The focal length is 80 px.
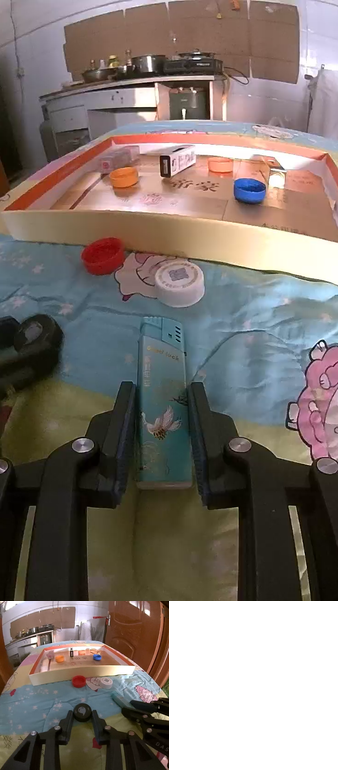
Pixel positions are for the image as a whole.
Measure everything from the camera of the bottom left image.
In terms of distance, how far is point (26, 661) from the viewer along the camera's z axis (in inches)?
10.82

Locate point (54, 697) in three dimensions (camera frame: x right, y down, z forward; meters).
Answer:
(-0.058, 0.022, 0.147)

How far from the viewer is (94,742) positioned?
0.300 feet

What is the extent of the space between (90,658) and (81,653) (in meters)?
0.062

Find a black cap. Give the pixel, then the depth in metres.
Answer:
(82,713), 0.114 metres

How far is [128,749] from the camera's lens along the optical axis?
46mm

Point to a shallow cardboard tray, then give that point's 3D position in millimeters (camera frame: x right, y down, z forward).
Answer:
[84, 674], at (-1, -27, 186)

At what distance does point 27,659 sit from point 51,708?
32.6cm

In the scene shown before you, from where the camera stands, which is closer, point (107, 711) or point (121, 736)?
point (121, 736)

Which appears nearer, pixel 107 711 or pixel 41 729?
pixel 41 729

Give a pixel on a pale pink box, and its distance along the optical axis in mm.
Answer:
(50, 655), 256 mm

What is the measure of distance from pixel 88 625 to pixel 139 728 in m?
1.545

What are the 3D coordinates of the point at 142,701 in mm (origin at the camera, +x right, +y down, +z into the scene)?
(137, 34, 149)

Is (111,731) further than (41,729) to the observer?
No

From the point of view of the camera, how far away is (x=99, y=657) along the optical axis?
28.1cm

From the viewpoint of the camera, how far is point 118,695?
0.473 ft

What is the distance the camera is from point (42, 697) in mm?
142

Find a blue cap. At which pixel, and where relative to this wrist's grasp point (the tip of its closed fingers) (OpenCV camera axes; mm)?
(97, 657), offset (46, -142, 133)

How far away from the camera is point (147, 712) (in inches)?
3.37

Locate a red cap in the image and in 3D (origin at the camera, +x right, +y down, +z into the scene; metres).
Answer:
(78, 681), at (-0.012, -0.009, 0.177)

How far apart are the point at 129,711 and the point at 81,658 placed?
0.229 meters

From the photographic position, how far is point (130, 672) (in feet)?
0.731

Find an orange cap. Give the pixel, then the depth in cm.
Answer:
(59,658), 24.2 cm
